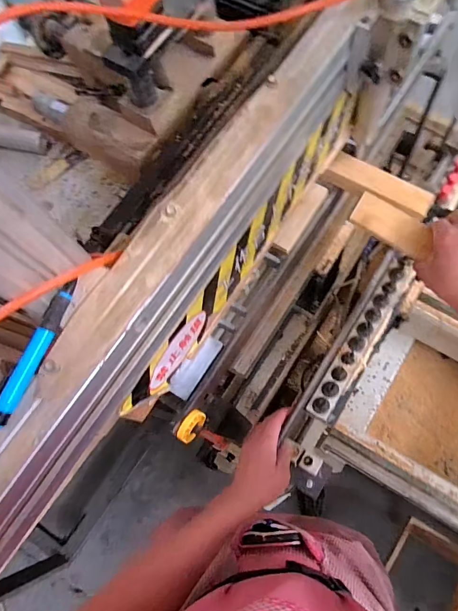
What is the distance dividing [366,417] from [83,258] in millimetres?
1175

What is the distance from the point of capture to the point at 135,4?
525mm

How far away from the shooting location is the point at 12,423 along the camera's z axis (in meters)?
0.285

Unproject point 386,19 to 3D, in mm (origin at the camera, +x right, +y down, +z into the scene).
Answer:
(171, -295, 416)

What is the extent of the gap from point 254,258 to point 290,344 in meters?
0.534

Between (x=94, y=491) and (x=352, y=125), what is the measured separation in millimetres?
1296

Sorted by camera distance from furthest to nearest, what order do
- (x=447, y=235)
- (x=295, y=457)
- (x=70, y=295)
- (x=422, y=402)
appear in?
(x=422, y=402), (x=295, y=457), (x=447, y=235), (x=70, y=295)

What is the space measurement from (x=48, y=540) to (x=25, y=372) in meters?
1.230

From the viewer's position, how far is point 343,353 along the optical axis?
618 mm

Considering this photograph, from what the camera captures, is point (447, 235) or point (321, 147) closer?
point (447, 235)

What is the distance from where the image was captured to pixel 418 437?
120.3cm

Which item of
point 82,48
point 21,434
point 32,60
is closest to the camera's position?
point 21,434

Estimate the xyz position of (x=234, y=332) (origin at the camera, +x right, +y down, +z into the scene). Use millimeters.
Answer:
(13, 48, 558)

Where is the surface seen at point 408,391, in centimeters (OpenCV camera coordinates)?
(68.4, 33.4, 128.6)

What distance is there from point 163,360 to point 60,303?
0.127 metres

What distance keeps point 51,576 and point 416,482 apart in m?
1.183

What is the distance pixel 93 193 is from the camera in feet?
2.704

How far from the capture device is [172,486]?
129.7 centimetres

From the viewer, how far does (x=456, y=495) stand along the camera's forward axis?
3.034 ft

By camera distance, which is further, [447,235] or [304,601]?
[447,235]

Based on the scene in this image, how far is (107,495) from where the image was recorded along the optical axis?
1247 millimetres

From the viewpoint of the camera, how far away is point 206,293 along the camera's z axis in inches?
16.45

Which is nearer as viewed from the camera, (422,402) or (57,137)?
(57,137)
